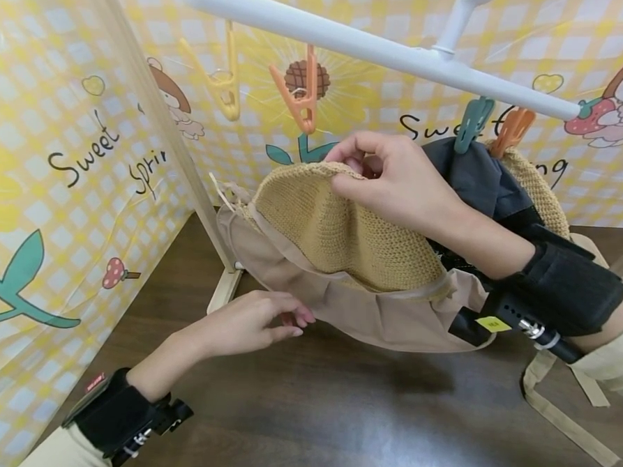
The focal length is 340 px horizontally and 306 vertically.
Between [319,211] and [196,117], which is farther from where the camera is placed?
[196,117]

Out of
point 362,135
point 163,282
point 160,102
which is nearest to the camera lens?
point 362,135

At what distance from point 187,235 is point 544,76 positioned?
2.111 feet

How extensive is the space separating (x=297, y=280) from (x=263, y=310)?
3.66 inches

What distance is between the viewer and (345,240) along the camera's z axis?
0.34m

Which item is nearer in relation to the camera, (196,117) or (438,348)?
(438,348)

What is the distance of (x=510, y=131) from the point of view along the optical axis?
0.35m

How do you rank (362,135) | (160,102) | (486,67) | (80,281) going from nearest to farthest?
(362,135)
(160,102)
(486,67)
(80,281)

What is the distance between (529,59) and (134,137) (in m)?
0.58

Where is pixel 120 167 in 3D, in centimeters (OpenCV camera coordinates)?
(-29.0, -11.2, 52.4)

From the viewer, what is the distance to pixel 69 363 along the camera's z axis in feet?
1.55

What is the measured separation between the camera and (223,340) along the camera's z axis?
1.060 ft

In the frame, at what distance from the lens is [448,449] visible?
0.38 meters

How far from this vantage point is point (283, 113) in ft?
1.56

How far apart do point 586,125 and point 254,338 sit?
20.60 inches

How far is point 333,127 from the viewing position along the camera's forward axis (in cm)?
49.6

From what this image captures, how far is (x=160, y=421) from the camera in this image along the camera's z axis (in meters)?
0.31

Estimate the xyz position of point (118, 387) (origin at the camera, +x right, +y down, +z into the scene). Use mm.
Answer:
(-164, 146, 291)

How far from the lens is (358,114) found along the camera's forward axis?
471 mm

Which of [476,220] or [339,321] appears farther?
[339,321]

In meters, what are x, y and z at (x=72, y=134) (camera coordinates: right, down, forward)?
(-0.303, -0.140, 0.441)

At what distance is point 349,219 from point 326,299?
15.4 cm

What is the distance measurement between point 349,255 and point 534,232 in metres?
0.17
